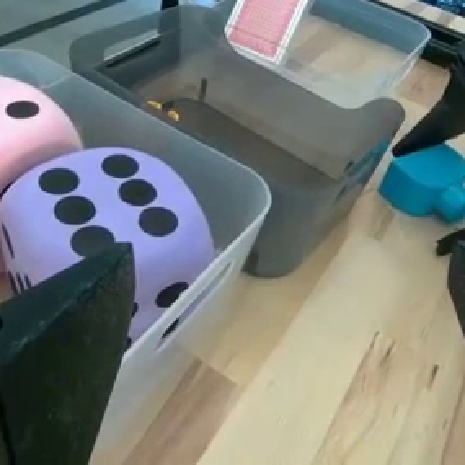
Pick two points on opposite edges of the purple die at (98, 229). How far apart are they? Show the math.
True span ≈ 9.1 cm
Endpoints: (7, 189), (201, 275)
Apparent span = √((201 − 7)² + (275 − 189)²) = 212 px
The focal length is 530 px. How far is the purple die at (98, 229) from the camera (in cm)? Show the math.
Distance = focal length × true span ÷ apparent span = 530 × 9.1 ÷ 212 = 22.8 cm
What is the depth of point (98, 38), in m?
0.357
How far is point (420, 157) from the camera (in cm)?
40.5
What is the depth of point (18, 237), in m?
0.216
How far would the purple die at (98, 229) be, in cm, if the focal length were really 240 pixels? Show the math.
Distance = focal length × true span ÷ apparent span = 240 × 9.1 ÷ 212 = 10.3 cm
